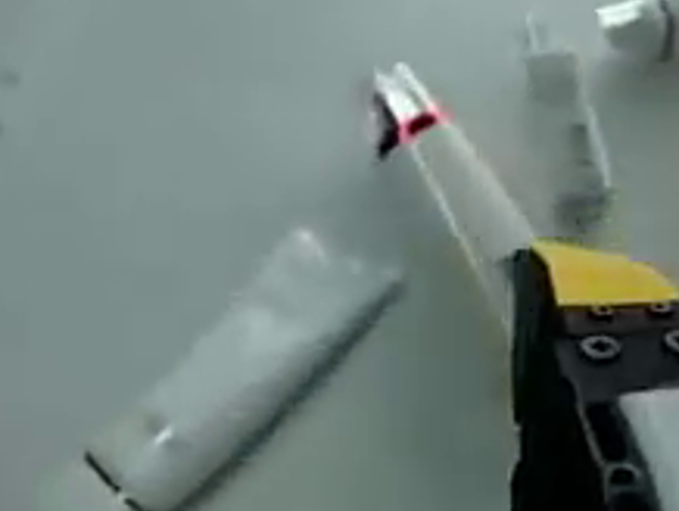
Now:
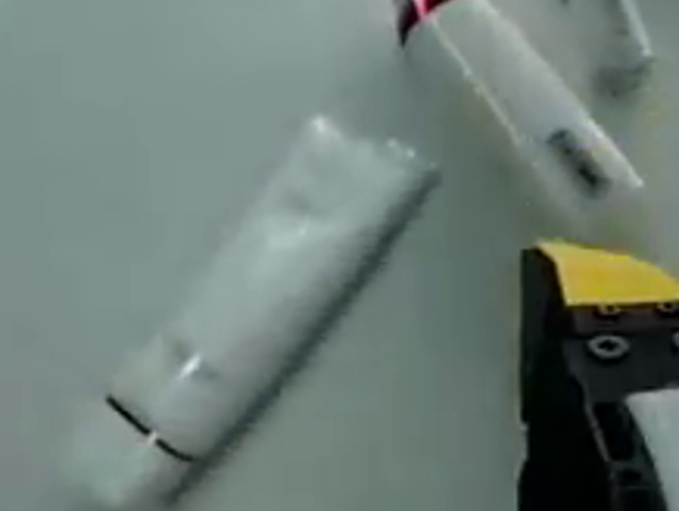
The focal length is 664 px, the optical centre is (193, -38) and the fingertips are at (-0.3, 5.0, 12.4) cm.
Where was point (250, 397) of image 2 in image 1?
[213, 466]
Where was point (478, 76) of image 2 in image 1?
[445, 200]
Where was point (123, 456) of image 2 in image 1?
[95, 507]
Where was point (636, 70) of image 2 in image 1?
[599, 199]
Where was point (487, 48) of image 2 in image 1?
[456, 175]
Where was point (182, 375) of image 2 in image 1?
[154, 443]
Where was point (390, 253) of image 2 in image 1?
[349, 356]
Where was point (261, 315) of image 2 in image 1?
[227, 399]
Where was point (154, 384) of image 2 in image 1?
[128, 449]
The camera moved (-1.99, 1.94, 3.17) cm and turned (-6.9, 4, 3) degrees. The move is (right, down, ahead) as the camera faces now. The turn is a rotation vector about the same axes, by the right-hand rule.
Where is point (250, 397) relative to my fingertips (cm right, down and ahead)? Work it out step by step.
Same point in image 1: (213, 466)
Lens distortion: large, but it mostly cancels out here
Without the rotation = (213, 466) rotated by (6.9, -4, -3) degrees = (189, 349)
Disparity in x = 189 - 250 = -61 px
Pixels from centre = 189 - 193 = -4 px
Depth = (focal length × move right - pixels from centre × move ahead) / disparity = (664 × (-1.99) - (-4) × 3.17) / (-61) = (-1321.36 - (-12.68)) / (-61) = -1308.68 / (-61) = 21.5 cm
Right of the camera ≈ 2.2 cm
Down from the camera ≈ 16.8 cm
Offset = (right, down, depth) - fingertips = (2.2, 16.8, 21.5) - (-0.3, 5.0, 12.4) = (2.5, 11.8, 9.1) cm
Between the fingers? no
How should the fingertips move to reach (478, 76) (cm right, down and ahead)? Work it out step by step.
Same point in image 1: (445, 200)
Lens distortion: large, but it mostly cancels out here
Without the rotation = (445, 200) rotated by (6.9, -4, -3) degrees = (395, 97)
Disparity in x = 395 - 478 = -83 px
Pixels from centre = 395 - 193 = 202 px
Depth = (focal length × move right - pixels from centre × move ahead) / disparity = (664 × (-1.99) - 202 × 3.17) / (-83) = (-1321.36 - 640.34) / (-83) = -1961.7 / (-83) = 23.6 cm
Right of the camera ≈ 11.0 cm
Down from the camera ≈ 4.4 cm
Offset = (right, down, depth) - fingertips = (11.0, 4.4, 23.6) - (-0.3, 5.0, 12.4) = (11.3, -0.6, 11.2) cm
Between the fingers? no
